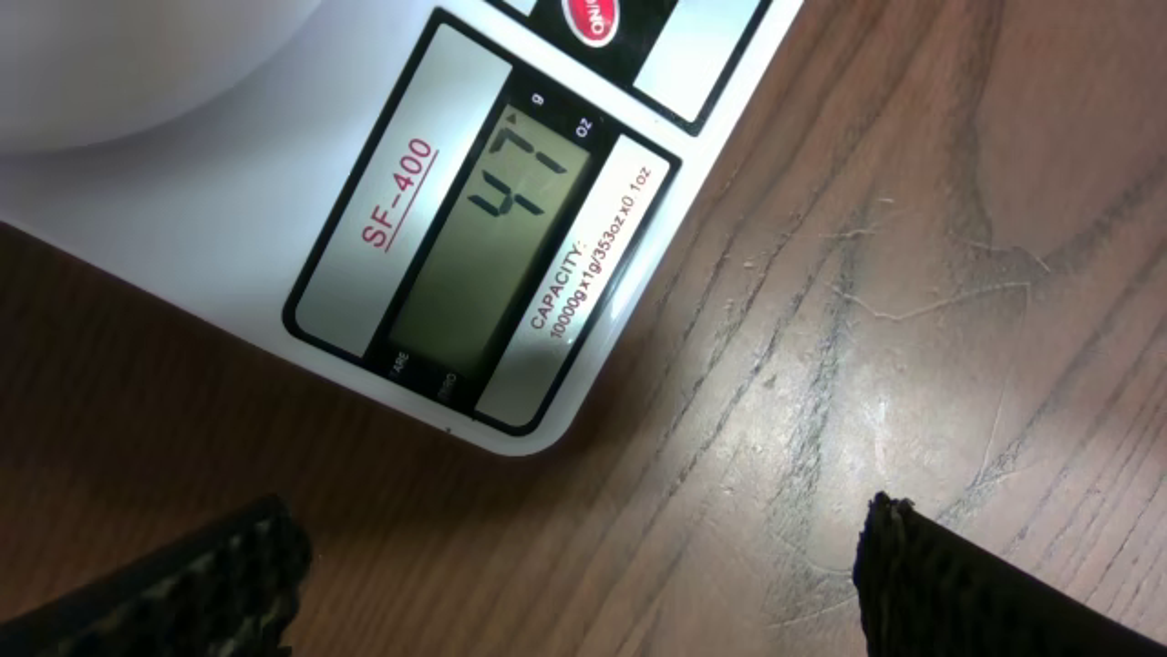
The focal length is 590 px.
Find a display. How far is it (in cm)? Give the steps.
Pixel: (529, 166)
Endpoints: (432, 360), (548, 128)
Size in pixels = √((548 - 432)² + (360 - 128)²) = 259 px
Physical size ≈ 5.3 cm
Depth = focal length · physical size / size in pixels = 590 · 5.3 / 259 = 12.1 cm
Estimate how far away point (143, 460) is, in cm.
13.9
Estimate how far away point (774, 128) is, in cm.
14.2
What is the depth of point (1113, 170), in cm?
15.1
